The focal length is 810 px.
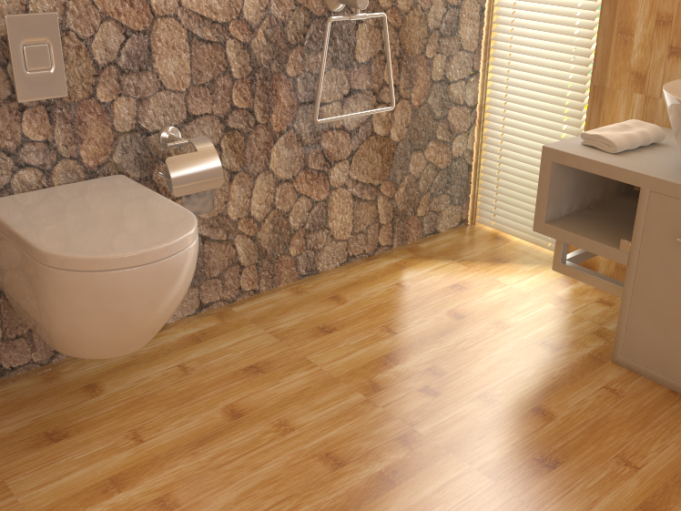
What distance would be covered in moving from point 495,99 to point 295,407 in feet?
5.07

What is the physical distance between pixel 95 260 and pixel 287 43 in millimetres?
1014

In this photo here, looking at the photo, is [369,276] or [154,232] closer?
[154,232]

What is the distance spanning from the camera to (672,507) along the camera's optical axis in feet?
5.71

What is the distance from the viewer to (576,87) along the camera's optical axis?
2.74 meters

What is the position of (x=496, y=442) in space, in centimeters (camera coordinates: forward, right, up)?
(195, 38, -46)

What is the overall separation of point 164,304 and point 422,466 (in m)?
0.70

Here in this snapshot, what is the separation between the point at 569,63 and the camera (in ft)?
8.93

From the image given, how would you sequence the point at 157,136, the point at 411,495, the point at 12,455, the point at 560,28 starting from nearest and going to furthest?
the point at 411,495 → the point at 12,455 → the point at 157,136 → the point at 560,28

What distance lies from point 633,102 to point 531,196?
0.55m

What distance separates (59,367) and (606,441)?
57.8 inches

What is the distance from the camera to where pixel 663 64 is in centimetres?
247

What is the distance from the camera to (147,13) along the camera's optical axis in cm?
210

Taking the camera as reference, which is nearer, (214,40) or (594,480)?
(594,480)

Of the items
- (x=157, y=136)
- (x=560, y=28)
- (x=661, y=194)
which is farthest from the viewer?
(x=560, y=28)

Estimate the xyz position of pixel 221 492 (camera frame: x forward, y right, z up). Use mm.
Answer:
(1792, -261, -521)

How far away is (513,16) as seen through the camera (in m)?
2.86

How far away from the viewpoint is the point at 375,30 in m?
2.60

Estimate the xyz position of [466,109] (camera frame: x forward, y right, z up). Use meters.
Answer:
(3.01, 0.47, 0.55)

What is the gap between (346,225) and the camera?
280 cm

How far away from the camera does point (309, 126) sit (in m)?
2.56

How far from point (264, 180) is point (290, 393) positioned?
0.71 metres

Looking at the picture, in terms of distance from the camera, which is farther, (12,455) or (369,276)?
(369,276)
